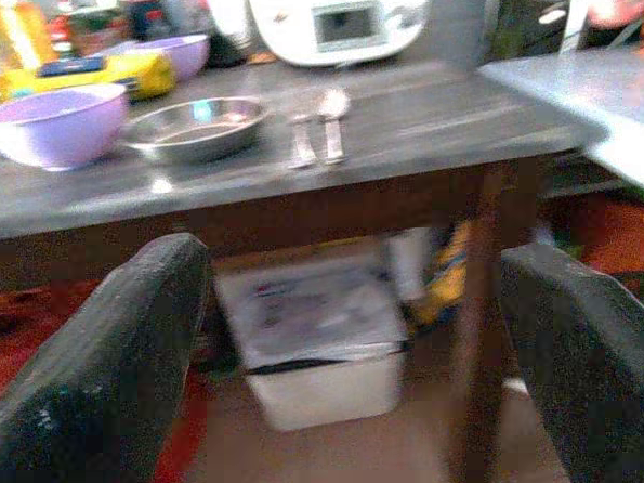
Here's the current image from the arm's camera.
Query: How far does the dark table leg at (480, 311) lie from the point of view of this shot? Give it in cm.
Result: 54.5 centimetres.
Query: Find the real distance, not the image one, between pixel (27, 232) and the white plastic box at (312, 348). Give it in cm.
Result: 55.4 centimetres.
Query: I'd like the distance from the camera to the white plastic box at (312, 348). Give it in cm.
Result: 84.2 centimetres.
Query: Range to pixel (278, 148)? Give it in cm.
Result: 44.7 centimetres.
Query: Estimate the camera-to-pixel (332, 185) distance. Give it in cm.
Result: 39.8 centimetres.
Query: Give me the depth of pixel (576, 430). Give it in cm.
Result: 7.1 centimetres.
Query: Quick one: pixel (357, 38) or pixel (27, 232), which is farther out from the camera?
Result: Pixel (357, 38).
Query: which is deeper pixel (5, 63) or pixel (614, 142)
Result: Pixel (5, 63).
